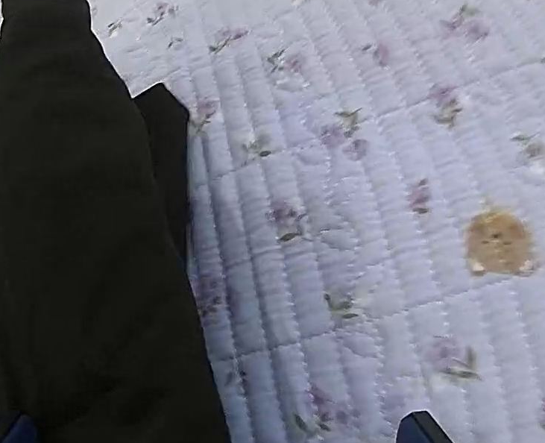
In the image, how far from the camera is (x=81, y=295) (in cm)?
11.4

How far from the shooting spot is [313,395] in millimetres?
136

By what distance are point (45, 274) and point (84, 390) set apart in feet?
0.112

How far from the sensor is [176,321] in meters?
0.124

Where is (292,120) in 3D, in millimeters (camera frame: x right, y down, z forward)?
(9, -41, 180)

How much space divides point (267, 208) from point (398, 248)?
2.03 inches

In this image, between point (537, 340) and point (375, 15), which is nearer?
point (537, 340)

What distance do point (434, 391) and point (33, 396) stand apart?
0.383 feet

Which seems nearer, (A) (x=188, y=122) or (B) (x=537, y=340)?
(B) (x=537, y=340)

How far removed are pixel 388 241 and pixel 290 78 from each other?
0.085 m

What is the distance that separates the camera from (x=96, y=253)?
0.392 feet

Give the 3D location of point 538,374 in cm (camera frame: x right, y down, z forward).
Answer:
(8.1, 4.1, 11.2)

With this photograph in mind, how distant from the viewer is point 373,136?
163mm

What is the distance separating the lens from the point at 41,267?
0.114 meters

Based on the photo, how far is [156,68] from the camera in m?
0.229

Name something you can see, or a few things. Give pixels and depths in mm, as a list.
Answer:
- garment (74, 275): 115 mm

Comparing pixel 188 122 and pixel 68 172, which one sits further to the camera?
pixel 188 122

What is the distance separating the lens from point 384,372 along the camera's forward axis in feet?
0.431
